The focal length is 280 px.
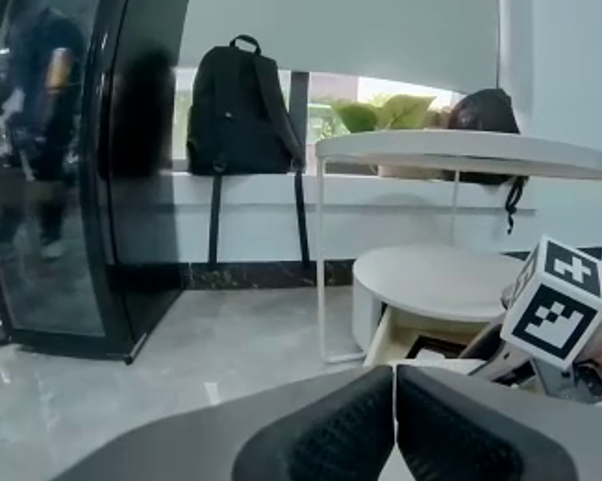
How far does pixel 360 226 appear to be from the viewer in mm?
967

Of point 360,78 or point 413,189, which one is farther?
point 360,78

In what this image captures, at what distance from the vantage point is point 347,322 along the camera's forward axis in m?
0.783

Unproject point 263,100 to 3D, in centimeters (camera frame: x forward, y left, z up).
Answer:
(94.2, 14.6, 47.7)

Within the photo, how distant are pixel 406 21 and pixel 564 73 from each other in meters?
0.781

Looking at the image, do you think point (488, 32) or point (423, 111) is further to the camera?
point (488, 32)

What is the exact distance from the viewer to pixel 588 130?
825 millimetres

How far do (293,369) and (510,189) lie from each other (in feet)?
3.399

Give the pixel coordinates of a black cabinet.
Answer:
[82, 111]

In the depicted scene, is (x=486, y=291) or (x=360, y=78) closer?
(x=486, y=291)

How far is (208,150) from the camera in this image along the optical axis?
841 millimetres

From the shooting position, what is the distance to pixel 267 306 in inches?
36.09

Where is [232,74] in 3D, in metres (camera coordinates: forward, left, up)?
(0.897, 0.257, 0.547)

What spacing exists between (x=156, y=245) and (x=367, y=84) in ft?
3.275

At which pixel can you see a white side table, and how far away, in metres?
[462,156], 0.259 metres

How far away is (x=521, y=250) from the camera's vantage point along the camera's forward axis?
0.990 m

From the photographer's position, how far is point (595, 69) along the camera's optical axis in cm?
74.1

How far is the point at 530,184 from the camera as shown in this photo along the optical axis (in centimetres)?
91.1

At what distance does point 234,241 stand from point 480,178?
37.08 inches
